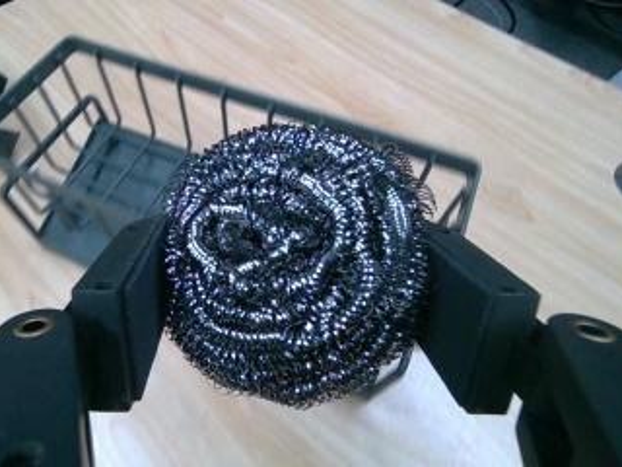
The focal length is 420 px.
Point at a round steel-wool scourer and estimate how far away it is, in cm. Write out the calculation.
Pixel: (300, 203)
Endpoints: (167, 256), (425, 275)
Span in the image = sqrt((425 - 167)^2 + (275 - 256)^2) = 259 px
Real span ≈ 5.4 cm
Distance from the camera = focal length * real span / span in the image = 420 * 5.4 / 259 = 8.8 cm
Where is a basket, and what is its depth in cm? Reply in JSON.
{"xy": [166, 119], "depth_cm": 34.7}
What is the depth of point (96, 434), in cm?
22.5
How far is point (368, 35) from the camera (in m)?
0.396
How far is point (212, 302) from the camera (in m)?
0.087
